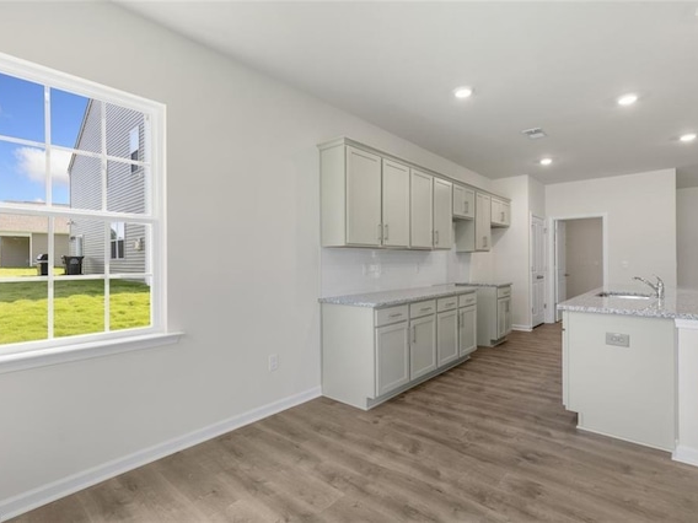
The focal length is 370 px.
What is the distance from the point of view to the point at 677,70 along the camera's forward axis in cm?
298

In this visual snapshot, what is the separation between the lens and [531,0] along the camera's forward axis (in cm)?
217

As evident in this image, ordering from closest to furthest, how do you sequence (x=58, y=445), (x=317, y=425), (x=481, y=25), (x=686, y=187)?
1. (x=58, y=445)
2. (x=481, y=25)
3. (x=317, y=425)
4. (x=686, y=187)

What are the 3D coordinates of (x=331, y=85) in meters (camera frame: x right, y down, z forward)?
(-0.16, -1.51, 3.18)

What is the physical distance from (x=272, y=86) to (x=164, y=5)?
100 cm

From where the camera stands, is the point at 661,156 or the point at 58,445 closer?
the point at 58,445

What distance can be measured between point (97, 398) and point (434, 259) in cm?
424

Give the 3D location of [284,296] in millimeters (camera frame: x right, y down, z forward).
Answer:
(-553, 300, 3156)

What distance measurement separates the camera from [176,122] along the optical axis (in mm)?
2450

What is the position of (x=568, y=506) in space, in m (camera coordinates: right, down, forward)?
(1.11, 1.25, 1.91)

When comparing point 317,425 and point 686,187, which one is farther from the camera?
point 686,187

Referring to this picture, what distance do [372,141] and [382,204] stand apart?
89 centimetres

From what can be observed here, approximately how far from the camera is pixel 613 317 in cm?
264

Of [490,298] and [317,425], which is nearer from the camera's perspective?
[317,425]

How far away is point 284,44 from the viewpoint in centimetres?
258

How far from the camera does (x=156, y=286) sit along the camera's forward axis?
241 cm

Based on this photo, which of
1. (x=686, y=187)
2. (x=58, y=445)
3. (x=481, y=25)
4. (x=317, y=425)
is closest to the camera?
(x=58, y=445)

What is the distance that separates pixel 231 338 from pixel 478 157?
4.42 meters

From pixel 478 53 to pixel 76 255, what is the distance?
297 cm

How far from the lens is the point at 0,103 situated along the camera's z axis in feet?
6.11

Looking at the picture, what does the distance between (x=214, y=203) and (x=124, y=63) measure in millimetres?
976

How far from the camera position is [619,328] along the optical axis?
2618 millimetres

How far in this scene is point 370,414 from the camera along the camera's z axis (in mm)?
3048
